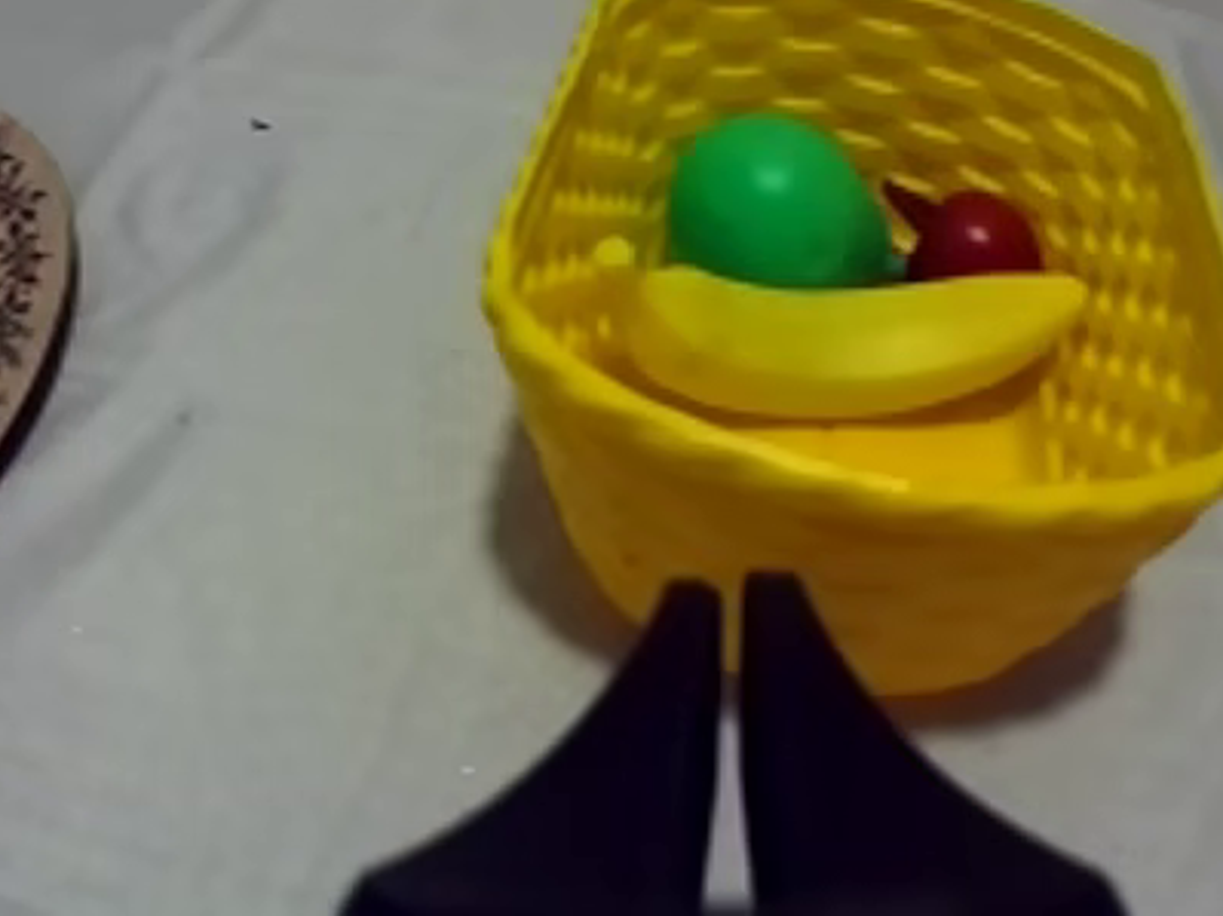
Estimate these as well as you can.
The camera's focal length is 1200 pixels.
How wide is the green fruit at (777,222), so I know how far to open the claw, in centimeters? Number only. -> 6.5
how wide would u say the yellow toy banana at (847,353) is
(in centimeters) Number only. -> 3.7
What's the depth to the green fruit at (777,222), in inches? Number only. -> 14.0
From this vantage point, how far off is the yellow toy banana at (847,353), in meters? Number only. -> 0.352
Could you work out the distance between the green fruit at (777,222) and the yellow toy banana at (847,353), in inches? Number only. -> 1.8
